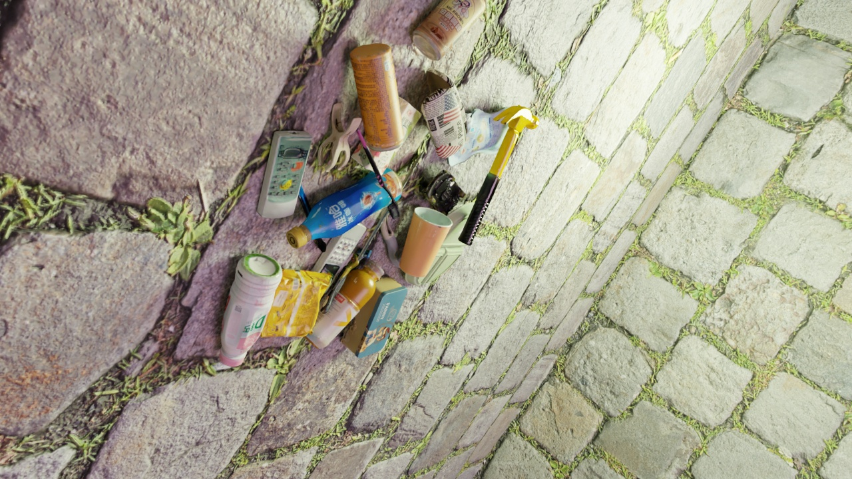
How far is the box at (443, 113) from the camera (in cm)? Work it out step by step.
Opposite edges: (428, 69), (457, 150)
Physical span ≈ 14.5 cm
Span in pixels = sqrt((457 - 428)^2 + (150 - 69)^2) = 86 px
Focal length ≈ 610 px
Depth = focal length * physical span / span in pixels = 610 * 14.5 / 86 = 102.8 cm
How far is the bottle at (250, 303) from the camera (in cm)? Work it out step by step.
Opposite edges: (264, 254), (231, 367)
Physical span ≈ 18.2 cm
Span in pixels = sqrt((264 - 231)^2 + (367 - 254)^2) = 118 px
Depth = focal length * physical span / span in pixels = 610 * 18.2 / 118 = 94.1 cm
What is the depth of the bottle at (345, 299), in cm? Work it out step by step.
Opposite edges: (375, 263), (314, 346)
Physical span ≈ 19.2 cm
Span in pixels = sqrt((375 - 314)^2 + (346 - 263)^2) = 103 px
Depth = focal length * physical span / span in pixels = 610 * 19.2 / 103 = 113.7 cm
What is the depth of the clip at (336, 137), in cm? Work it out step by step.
Opposite edges: (341, 102), (319, 165)
Physical span ≈ 9.8 cm
Span in pixels = sqrt((341 - 319)^2 + (165 - 102)^2) = 67 px
Depth = focal length * physical span / span in pixels = 610 * 9.8 / 67 = 89.2 cm
